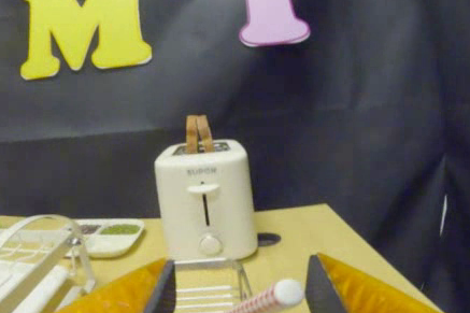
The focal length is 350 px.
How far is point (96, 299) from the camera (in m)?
0.102
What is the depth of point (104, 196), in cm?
72.8
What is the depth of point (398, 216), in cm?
77.9
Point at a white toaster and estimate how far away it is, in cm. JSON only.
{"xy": [201, 179], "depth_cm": 39.5}
